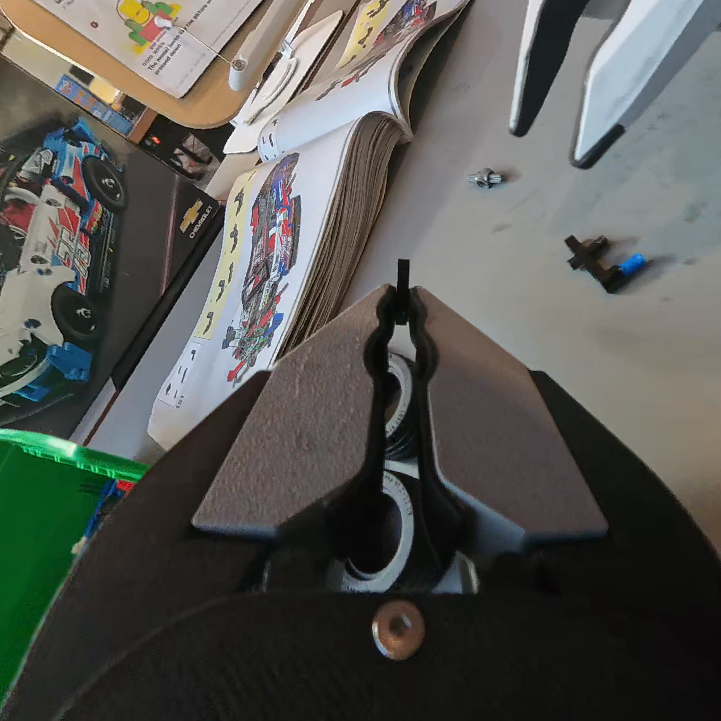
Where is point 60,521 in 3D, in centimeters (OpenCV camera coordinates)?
(-23.2, 12.4, 37.5)

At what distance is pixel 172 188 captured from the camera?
0.512 metres

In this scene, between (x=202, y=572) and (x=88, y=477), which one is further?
(x=88, y=477)

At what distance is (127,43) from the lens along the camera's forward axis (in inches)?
17.15

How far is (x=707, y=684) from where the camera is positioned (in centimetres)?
4.7

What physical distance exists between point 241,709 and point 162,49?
56.3 centimetres

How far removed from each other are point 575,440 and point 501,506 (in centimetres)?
2.1

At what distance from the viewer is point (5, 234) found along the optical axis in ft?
1.520

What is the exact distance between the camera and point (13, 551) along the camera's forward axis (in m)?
0.356

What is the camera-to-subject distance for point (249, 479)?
76 millimetres

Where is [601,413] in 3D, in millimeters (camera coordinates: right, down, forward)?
(80, 17, 134)

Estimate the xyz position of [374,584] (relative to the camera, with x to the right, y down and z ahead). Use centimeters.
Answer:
(0.6, 7.3, 14.7)

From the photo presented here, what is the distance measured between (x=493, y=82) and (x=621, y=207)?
0.146m

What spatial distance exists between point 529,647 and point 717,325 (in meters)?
0.121

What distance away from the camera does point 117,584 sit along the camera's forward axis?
0.064 metres

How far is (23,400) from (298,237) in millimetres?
428

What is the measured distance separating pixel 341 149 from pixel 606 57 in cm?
18.4

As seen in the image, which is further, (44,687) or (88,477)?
(88,477)

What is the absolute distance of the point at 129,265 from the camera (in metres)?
0.524

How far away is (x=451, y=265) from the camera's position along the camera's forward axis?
0.211 metres
